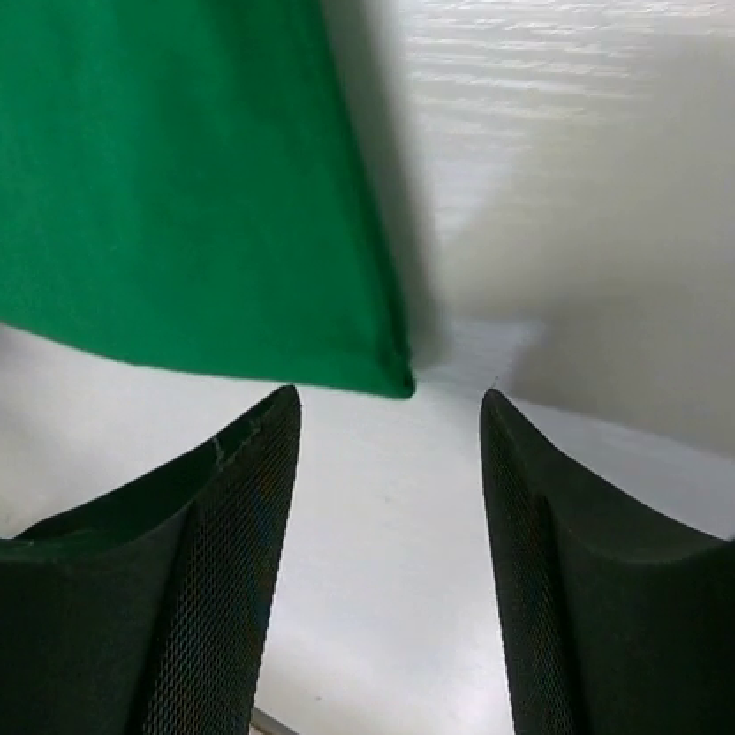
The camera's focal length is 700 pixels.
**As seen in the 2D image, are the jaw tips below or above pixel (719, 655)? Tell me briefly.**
In the 2D image, the jaw tips are above pixel (719, 655).

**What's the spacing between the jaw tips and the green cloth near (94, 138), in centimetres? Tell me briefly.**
From the fingertips, the distance to the green cloth near (94, 138) comes to 9.0 centimetres.

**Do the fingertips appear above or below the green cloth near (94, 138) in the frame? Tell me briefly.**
The fingertips appear below the green cloth near (94, 138) in the frame.

